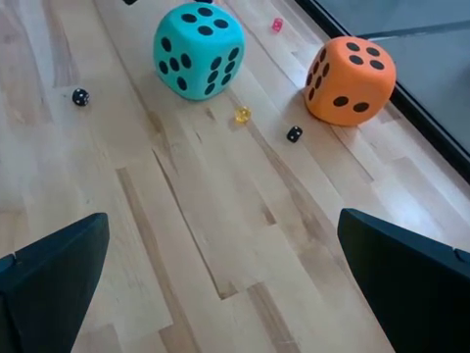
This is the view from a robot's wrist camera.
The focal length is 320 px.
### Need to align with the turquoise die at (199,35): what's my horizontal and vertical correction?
Move 1.3 centimetres left and 7.4 centimetres up.

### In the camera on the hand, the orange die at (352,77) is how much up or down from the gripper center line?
You need 3.2 centimetres up.

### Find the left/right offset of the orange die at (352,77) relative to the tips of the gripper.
Something like 15.8 centimetres right.

